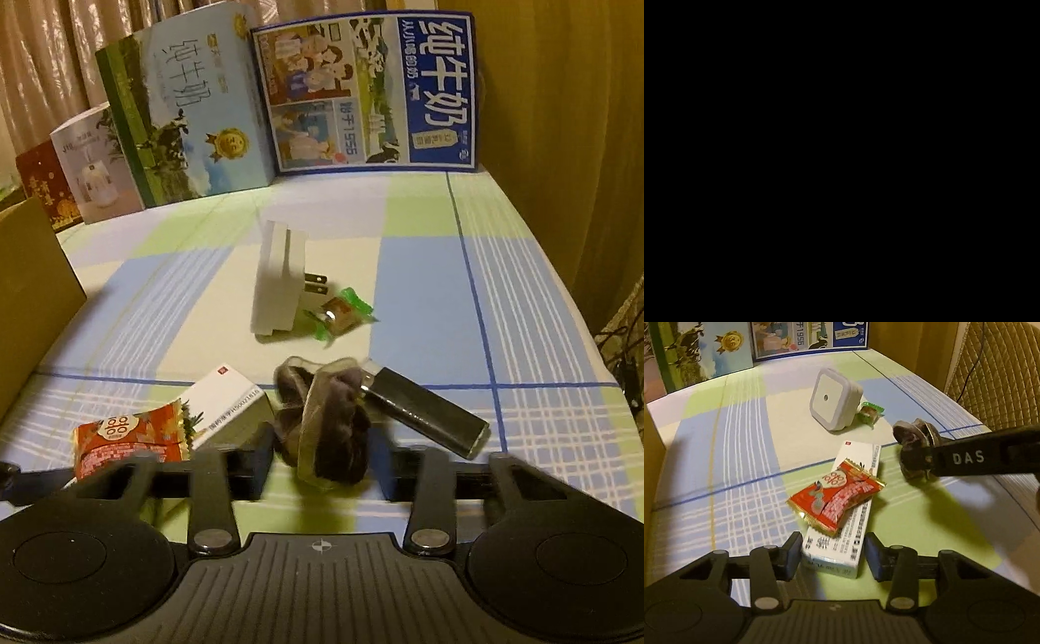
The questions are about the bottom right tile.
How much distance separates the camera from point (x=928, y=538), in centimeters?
18.3 cm
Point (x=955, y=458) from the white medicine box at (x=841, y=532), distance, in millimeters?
84 mm
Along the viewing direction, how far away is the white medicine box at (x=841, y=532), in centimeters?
14.9 cm
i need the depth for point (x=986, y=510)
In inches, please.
8.0 in
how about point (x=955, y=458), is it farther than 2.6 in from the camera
Yes
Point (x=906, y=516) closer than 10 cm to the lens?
No
